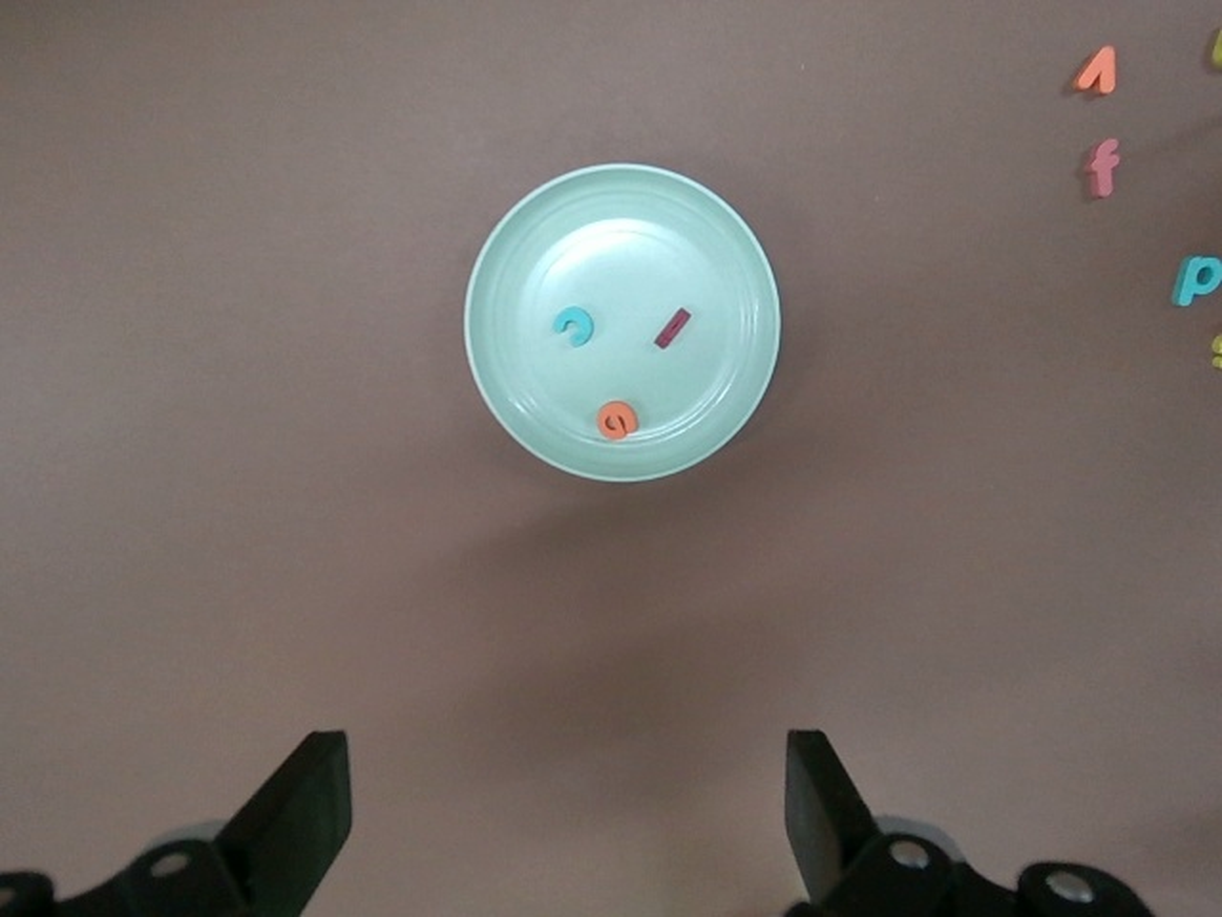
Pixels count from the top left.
i need the depth for the green plate at (631,237)
Reply in plain English.
Answer:
About 46.6 cm from the camera.
The green plate at (631,237) — how wide is it in reality? Reply in plain English.
Answer:
I'd put it at 19.7 cm.
